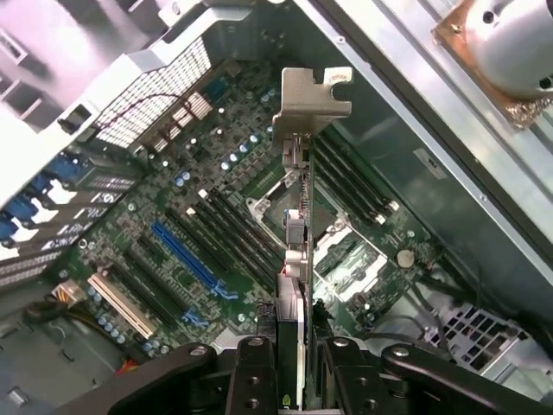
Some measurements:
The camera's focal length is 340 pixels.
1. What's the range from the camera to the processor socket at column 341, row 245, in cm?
About 36.5 centimeters.
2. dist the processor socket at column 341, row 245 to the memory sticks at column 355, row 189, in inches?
Close to 2.4 inches.
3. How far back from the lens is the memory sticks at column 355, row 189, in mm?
Maybe 365 millimeters.
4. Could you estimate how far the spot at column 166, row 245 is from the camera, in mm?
Approximately 358 millimeters.
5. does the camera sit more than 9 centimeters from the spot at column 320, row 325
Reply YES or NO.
YES
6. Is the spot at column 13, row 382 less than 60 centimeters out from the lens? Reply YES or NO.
YES
